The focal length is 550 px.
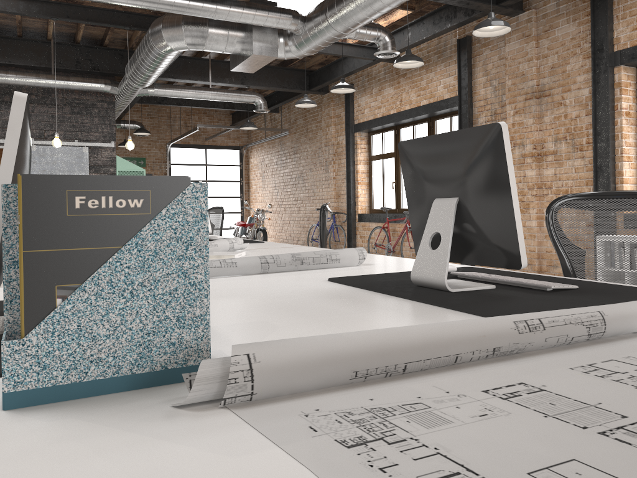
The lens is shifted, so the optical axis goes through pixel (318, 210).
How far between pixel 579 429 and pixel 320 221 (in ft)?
14.9

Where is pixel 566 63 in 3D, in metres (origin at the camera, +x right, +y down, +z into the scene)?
(3.03, -1.80, 6.73)

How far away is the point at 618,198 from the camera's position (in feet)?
7.80

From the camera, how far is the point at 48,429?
66cm

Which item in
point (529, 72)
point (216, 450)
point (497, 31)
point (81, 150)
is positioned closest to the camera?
point (216, 450)

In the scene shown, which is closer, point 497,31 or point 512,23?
point 497,31

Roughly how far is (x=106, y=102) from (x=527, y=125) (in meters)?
7.40

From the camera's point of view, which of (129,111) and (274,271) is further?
(129,111)

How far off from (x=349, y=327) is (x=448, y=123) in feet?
27.3

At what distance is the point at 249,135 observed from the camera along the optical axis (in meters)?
16.7

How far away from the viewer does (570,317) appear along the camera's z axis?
39.7 inches

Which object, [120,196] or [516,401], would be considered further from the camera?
[120,196]

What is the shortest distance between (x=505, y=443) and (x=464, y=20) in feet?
25.3

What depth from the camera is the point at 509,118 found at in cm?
749

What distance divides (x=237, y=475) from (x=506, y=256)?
1208mm

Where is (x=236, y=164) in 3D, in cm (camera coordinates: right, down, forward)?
(-250, -141, 1668)

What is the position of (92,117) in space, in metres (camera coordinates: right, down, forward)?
(-4.16, -1.71, 10.14)

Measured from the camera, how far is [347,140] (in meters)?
11.4

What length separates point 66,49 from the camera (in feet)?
32.0

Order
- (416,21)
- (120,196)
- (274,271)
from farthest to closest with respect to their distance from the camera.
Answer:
(416,21) → (274,271) → (120,196)

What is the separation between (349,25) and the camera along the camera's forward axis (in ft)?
19.7

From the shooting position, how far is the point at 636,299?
1464 millimetres

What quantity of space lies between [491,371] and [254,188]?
51.5ft
